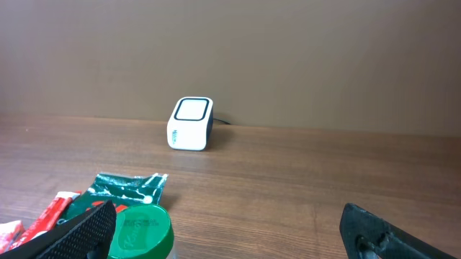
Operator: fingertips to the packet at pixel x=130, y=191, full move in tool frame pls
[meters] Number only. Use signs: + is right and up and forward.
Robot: -0.155, -0.170, 0.219
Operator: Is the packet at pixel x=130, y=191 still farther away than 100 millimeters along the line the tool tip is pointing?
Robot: Yes
